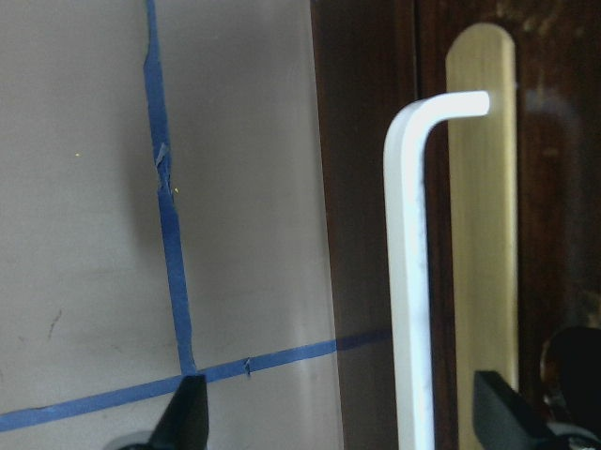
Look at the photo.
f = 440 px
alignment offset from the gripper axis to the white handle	0.8 inches right / 3.5 inches up
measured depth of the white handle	5.1 inches
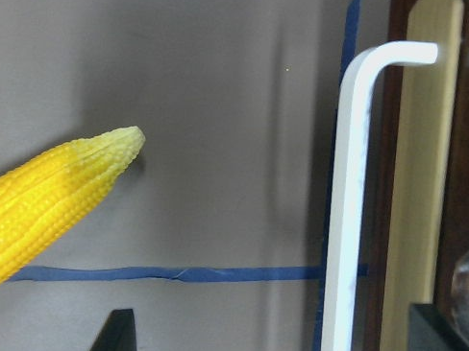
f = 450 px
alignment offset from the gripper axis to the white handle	1.4 inches right / 3.5 inches up
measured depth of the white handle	6.3 inches
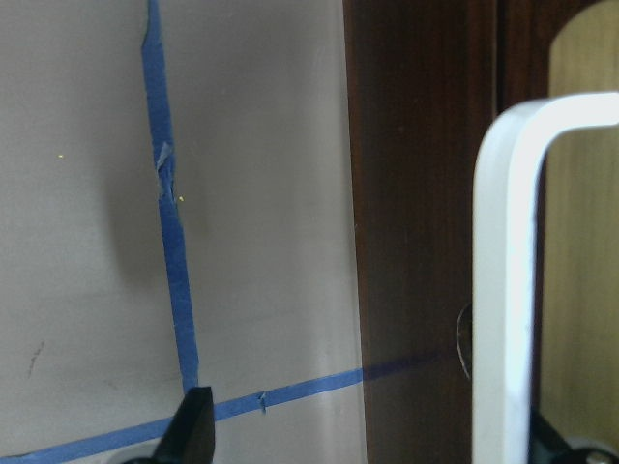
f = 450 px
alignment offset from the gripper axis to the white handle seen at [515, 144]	1.5 inches right / 3.3 inches up
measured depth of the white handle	4.5 inches
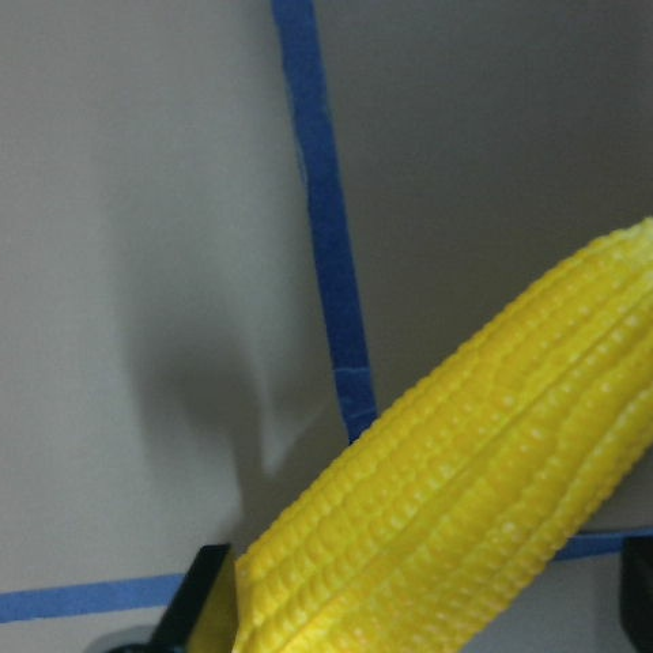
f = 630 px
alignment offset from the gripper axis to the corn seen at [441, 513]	0.1 inches right / 0.8 inches up
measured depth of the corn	5.4 inches
